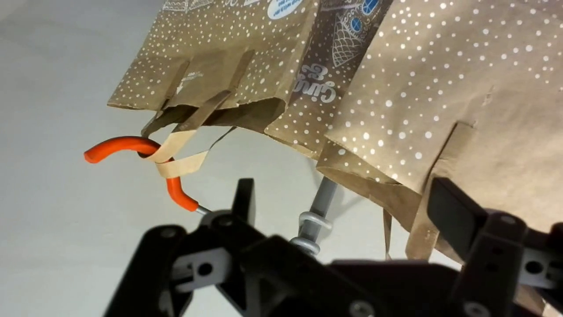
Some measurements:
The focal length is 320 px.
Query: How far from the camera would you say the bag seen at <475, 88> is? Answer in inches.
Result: 10.2 in
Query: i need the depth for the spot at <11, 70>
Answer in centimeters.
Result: 99.3 cm
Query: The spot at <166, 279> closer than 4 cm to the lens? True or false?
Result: false
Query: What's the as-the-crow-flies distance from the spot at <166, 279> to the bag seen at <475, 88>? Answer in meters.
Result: 0.267 m
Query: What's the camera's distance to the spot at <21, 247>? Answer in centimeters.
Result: 72.7 cm
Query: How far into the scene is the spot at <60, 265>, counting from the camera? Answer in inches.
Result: 27.7 in
